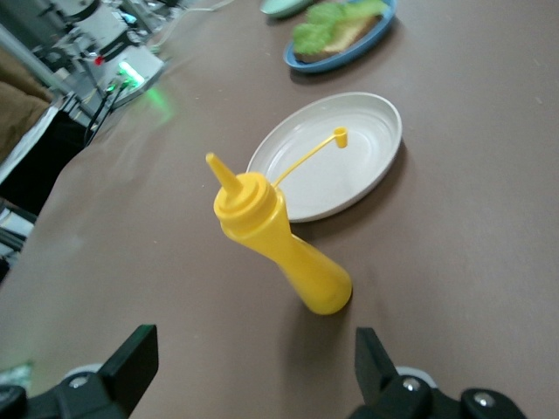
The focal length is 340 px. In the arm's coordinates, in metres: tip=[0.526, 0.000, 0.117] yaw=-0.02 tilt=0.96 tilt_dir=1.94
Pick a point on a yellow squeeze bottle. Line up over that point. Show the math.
Yellow squeeze bottle: at (249, 204)
Where the gripper would land: (348, 392)
Offset right in the image ~ 0.005 m, after correcting for the viewing angle (in raw pixels, the point is left of the landing spot)
Offset up in the image ~ 0.067 m
Image right, in the arm's axes = (cos(yaw), sin(yaw)) = (cos(-0.02), sin(-0.02)) = (1.000, -0.020)
Image up, in the arm's axes = (-sin(yaw), cos(yaw)) = (0.020, 1.000)
Move = offset right * image right + offset up * image up = 0.005 * (1.000, -0.020) + 0.067 * (0.020, 1.000) = (0.006, 0.067) m
New position = tip + move = (0.526, 0.000) + (0.006, 0.067) = (0.532, 0.067) m
Distance to move = sqrt(0.006**2 + 0.067**2) = 0.067 m
Lined up to begin with (within 0.02 m)? 0.067 >= 0.02, so no
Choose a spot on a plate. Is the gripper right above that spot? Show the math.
Plate: at (336, 176)
Where the gripper would land: (348, 392)
Offset right in the image ~ 0.022 m, after correcting for the viewing angle (in raw pixels, the point is left of the landing spot)
Offset up in the image ~ 0.216 m
Image right, in the arm's axes = (cos(yaw), sin(yaw)) = (cos(-0.02), sin(-0.02)) = (1.000, -0.020)
Image up, in the arm's axes = (-sin(yaw), cos(yaw)) = (0.020, 1.000)
Move = offset right * image right + offset up * image up = 0.022 * (1.000, -0.020) + 0.216 * (0.020, 1.000) = (0.026, 0.216) m
New position = tip + move = (0.526, 0.000) + (0.026, 0.216) = (0.552, 0.216) m
Distance to move = sqrt(0.026**2 + 0.216**2) = 0.218 m
Lined up (within 0.02 m)? 0.218 >= 0.02, so no
